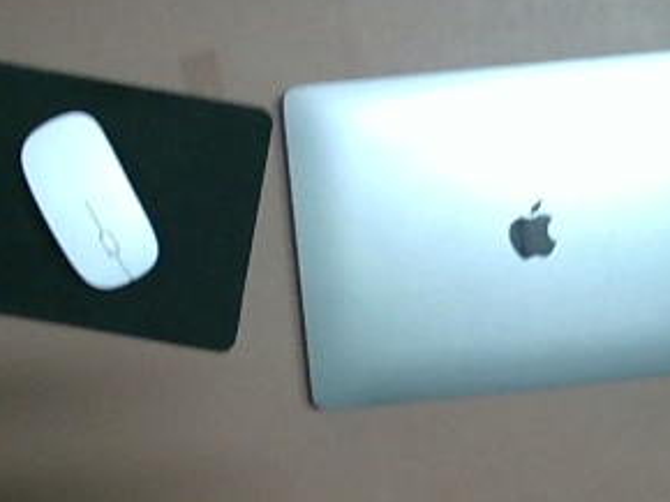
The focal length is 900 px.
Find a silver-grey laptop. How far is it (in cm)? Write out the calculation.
Pixel: (516, 227)
Edges: (514, 67), (544, 385)
Size in pixels = sqrt((544 - 514)^2 + (385 - 67)^2) = 319 px
Real size: about 20.8 cm
Depth = focal length * real size / size in pixels = 900 * 20.8 / 319 = 58.7 cm
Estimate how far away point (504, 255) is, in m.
0.58
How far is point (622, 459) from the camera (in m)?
0.61
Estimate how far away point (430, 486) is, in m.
0.61
